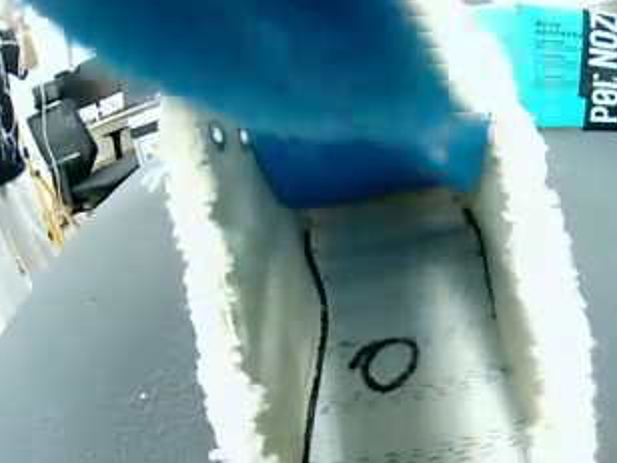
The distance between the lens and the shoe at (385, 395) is 12 centimetres.
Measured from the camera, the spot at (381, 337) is 14 centimetres away.
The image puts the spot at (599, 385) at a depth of 11 centimetres.
